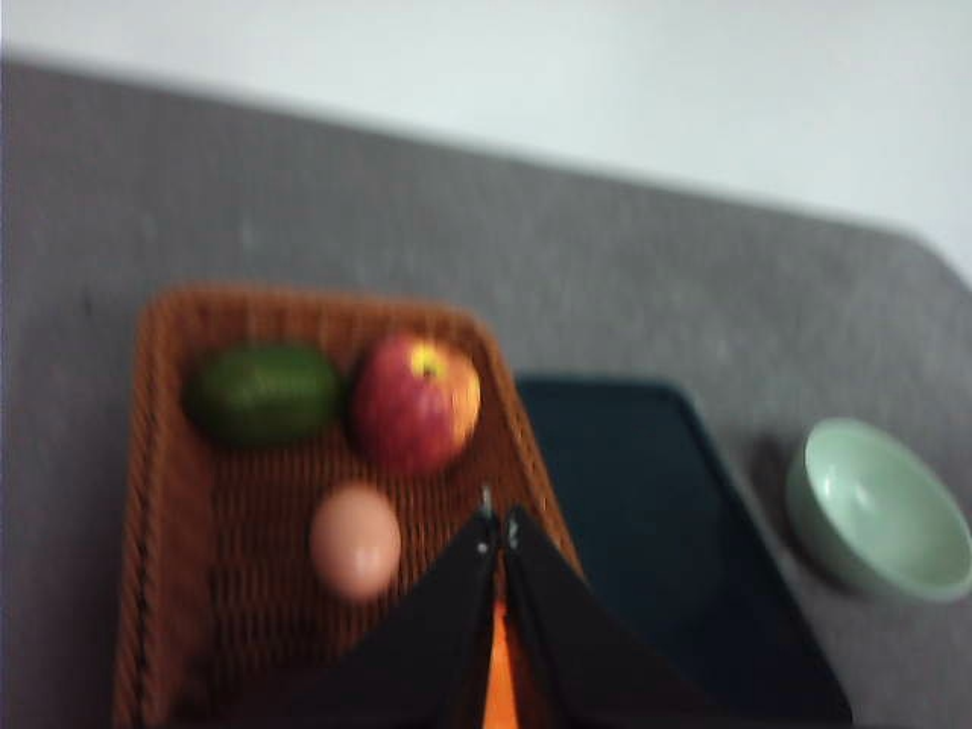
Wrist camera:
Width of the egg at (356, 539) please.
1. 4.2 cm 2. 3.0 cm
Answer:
1
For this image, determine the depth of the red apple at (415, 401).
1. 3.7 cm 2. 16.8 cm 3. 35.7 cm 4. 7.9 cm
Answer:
3
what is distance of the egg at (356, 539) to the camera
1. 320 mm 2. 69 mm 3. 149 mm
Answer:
1
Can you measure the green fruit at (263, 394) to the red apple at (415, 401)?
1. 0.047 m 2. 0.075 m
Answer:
2
